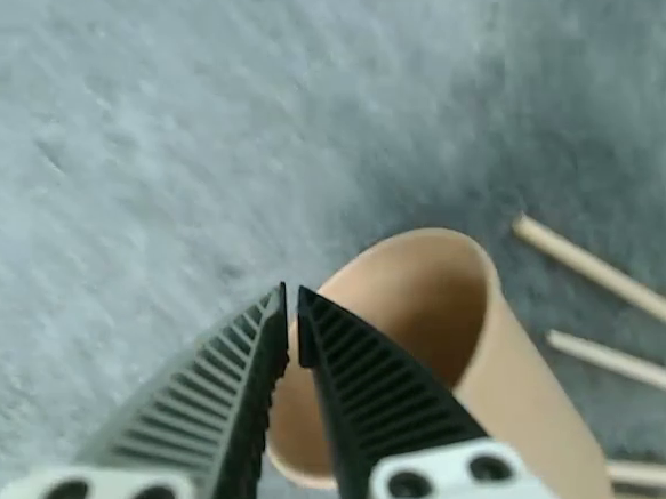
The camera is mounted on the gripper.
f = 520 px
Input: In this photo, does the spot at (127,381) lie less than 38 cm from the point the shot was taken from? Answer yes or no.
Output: yes
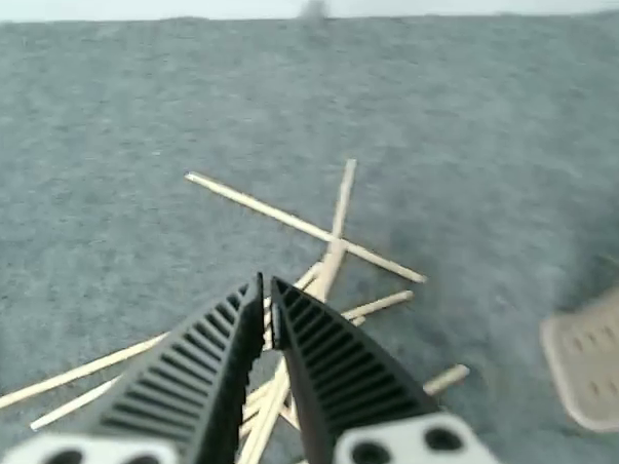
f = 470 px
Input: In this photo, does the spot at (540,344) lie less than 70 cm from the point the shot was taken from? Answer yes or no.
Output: yes
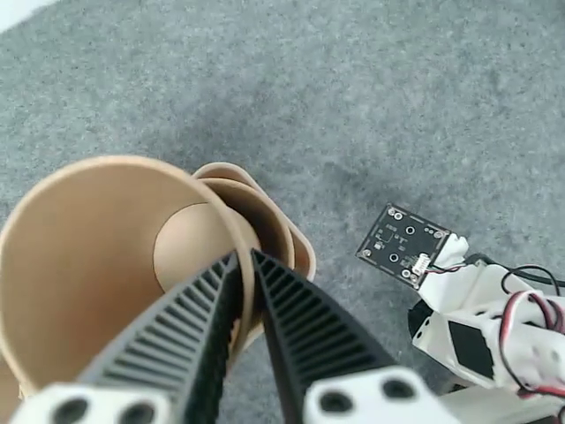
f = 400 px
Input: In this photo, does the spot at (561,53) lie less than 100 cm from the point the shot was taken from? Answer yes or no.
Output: yes
